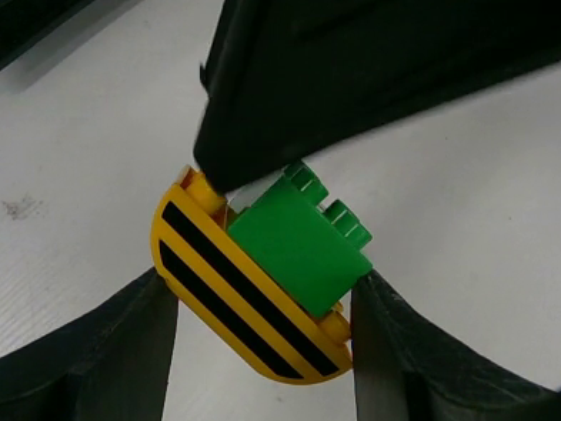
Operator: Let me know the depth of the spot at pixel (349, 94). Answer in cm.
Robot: 10.6 centimetres
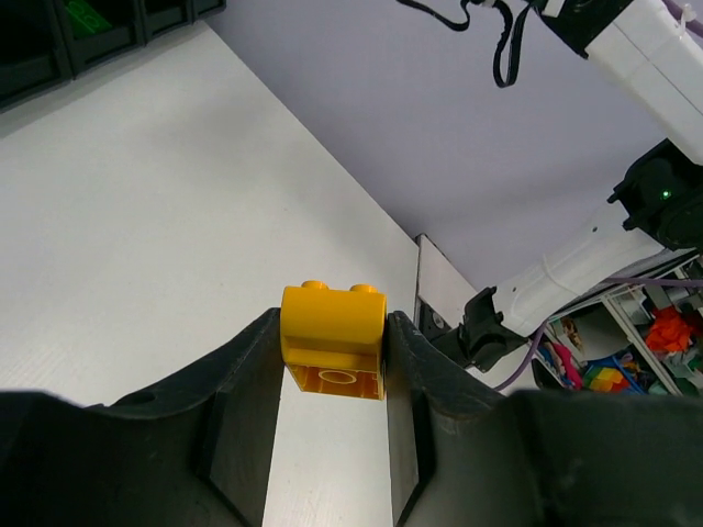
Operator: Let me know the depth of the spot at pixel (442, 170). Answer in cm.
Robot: 78.2 centimetres
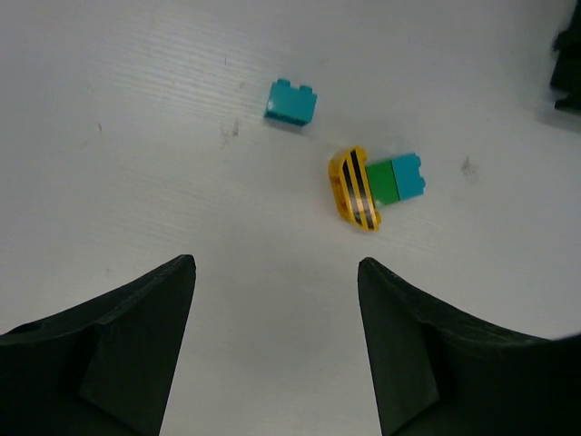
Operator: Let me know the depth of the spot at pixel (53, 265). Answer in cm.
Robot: 26.0 centimetres
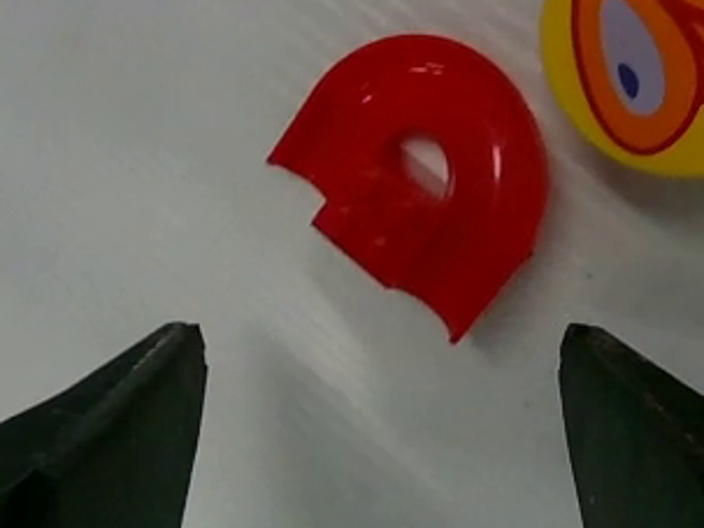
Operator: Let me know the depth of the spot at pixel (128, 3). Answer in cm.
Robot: 18.0 centimetres
